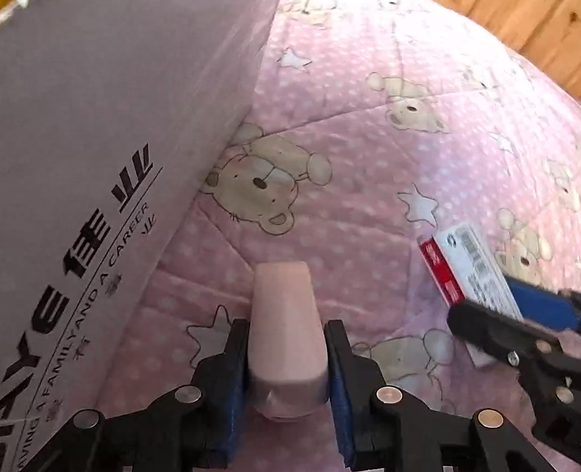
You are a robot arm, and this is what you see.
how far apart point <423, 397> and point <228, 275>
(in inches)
4.2 inches

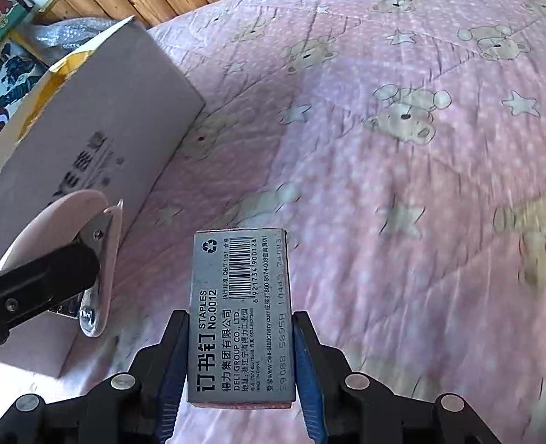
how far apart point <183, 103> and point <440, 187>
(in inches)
8.9 inches

